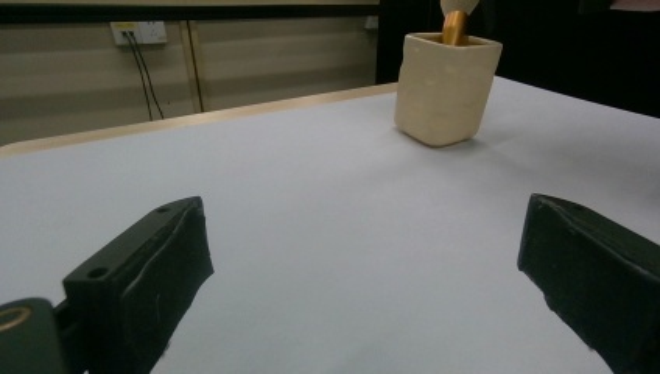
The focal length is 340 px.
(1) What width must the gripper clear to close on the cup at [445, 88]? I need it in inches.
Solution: Around 3.8 in across.
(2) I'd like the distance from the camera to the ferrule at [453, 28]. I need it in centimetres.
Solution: The camera is 33.8 cm from the ferrule at [453, 28].
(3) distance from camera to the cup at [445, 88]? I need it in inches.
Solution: It's 13.4 in away.
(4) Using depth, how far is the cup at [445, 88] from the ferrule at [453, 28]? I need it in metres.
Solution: 0.060 m or so.
